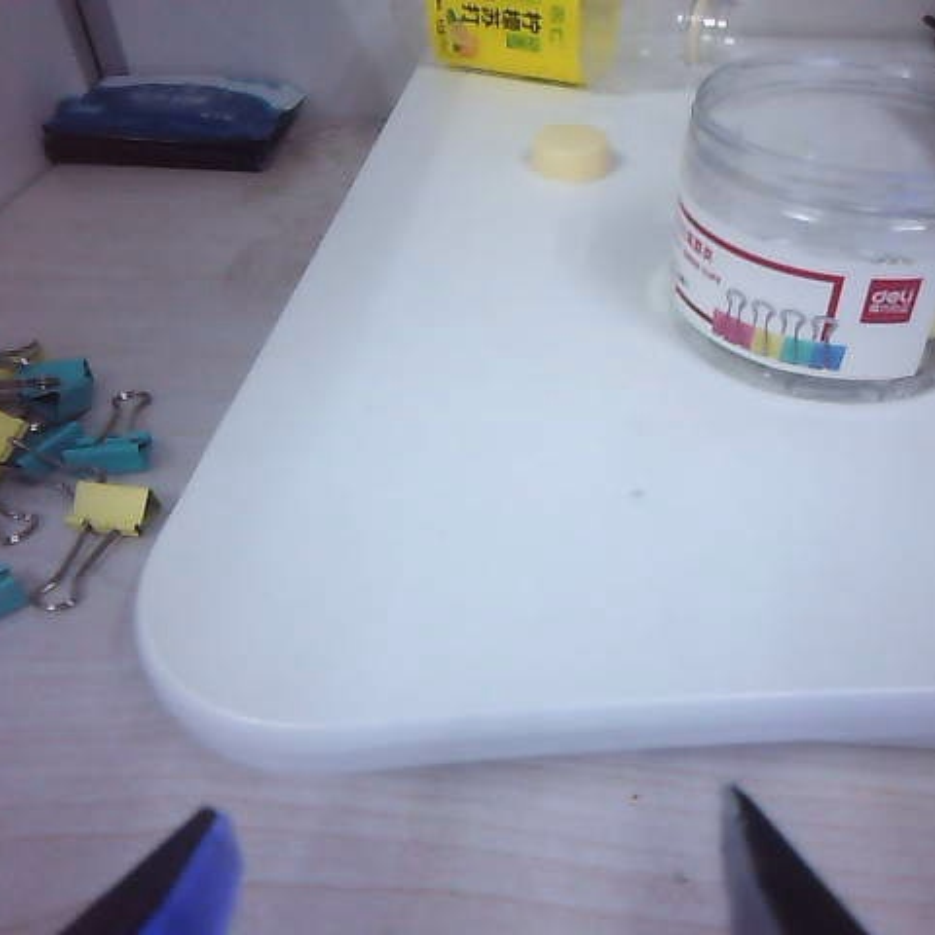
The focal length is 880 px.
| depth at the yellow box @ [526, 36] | 0.44 m |
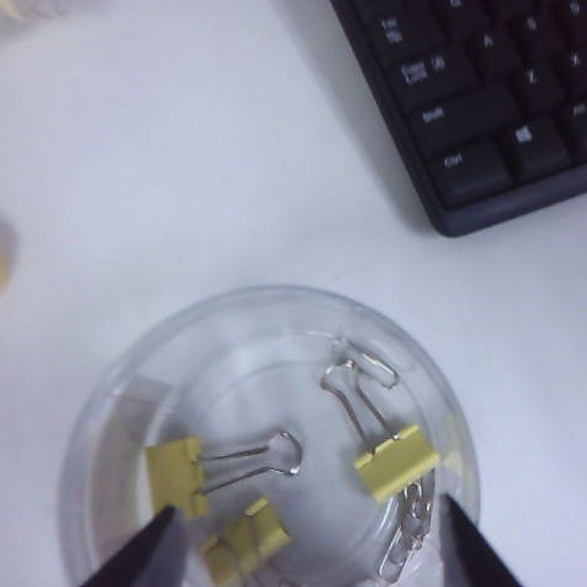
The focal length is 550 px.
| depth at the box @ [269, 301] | 0.21 m |
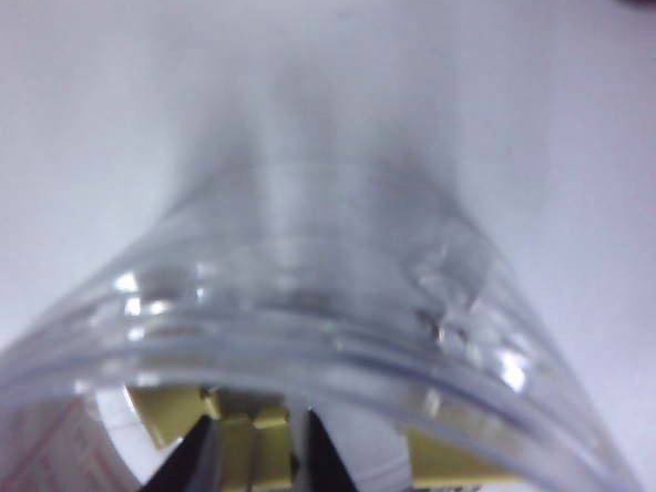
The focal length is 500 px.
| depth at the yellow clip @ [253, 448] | 0.11 m |
